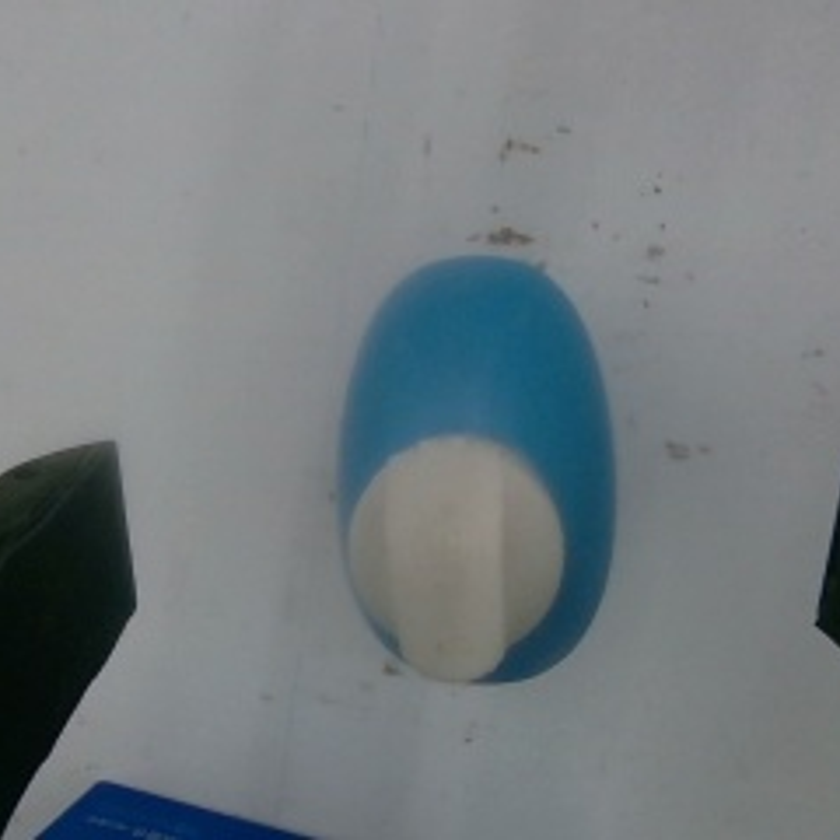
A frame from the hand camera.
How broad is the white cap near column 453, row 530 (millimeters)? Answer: Probably around 32 mm.
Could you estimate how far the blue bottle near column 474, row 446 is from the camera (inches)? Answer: Estimated at 4.6 in.
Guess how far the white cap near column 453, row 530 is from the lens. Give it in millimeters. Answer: Around 107 mm.
